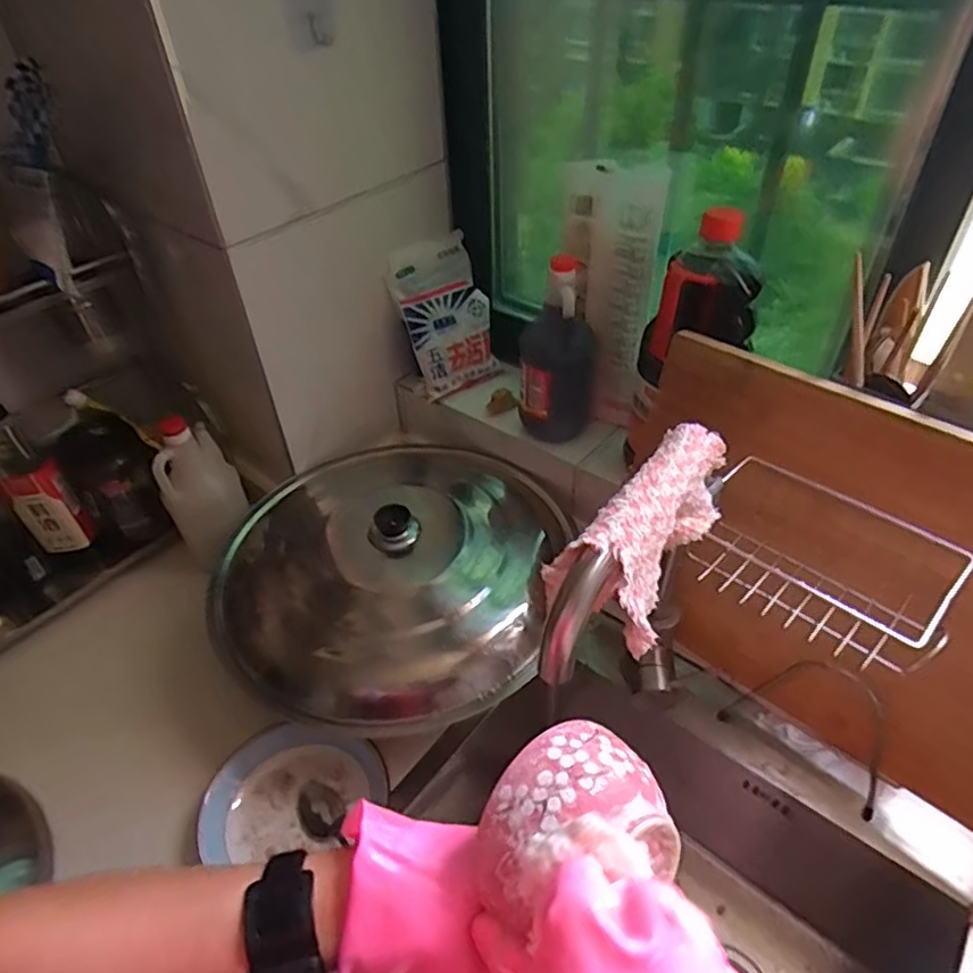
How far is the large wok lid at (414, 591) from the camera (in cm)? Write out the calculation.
Edge pixels: (207, 596), (543, 596)
Physical size ≈ 38.3 cm
Size in pixels = 543 - 207 = 336 px
Focal length ≈ 660 px
Distance from the camera = focal length × physical size / size in pixels = 660 × 38.3 / 336 = 75.2 cm
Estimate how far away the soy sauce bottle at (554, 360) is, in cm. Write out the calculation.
Edge pixels: (557, 254), (557, 443)
Physical size ≈ 21.9 cm
Size in pixels = 443 - 254 = 189 px
Distance from the camera = focal length × physical size / size in pixels = 660 × 21.9 / 189 = 76.5 cm
